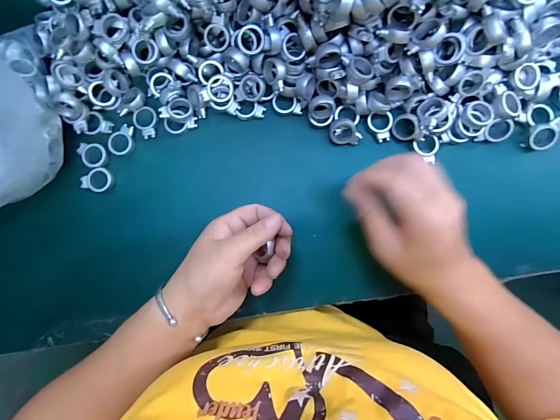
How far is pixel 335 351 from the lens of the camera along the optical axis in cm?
24.1

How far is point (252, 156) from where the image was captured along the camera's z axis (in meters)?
0.34

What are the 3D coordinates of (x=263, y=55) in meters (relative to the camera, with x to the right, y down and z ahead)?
(-0.017, -0.154, 0.301)

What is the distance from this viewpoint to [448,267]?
9.81 inches

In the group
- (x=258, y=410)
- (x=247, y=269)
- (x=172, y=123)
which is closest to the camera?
(x=258, y=410)

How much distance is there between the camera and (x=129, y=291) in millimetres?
350

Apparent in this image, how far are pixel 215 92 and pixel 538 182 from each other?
1.134 feet

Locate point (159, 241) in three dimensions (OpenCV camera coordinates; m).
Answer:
(-0.135, 0.034, 0.347)

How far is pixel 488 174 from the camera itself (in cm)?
34.1

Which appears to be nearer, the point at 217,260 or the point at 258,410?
the point at 258,410

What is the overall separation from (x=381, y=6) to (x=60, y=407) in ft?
1.37

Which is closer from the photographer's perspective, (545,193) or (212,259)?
(212,259)

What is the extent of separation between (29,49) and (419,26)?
0.39 meters

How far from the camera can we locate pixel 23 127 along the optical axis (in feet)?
0.84

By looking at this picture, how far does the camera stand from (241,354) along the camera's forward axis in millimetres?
240

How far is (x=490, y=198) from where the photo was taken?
34.4cm

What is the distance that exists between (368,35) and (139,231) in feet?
1.01

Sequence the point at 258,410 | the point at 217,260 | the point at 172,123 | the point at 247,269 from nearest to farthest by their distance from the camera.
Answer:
the point at 258,410 → the point at 217,260 → the point at 247,269 → the point at 172,123

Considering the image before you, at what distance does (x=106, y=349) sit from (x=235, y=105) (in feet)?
0.82

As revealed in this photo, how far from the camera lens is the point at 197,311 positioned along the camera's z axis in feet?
0.82

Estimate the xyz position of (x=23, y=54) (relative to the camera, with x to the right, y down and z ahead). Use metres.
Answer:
(-0.262, -0.159, 0.298)

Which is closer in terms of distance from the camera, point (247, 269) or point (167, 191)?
point (247, 269)

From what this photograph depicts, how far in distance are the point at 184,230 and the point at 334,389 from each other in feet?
0.71
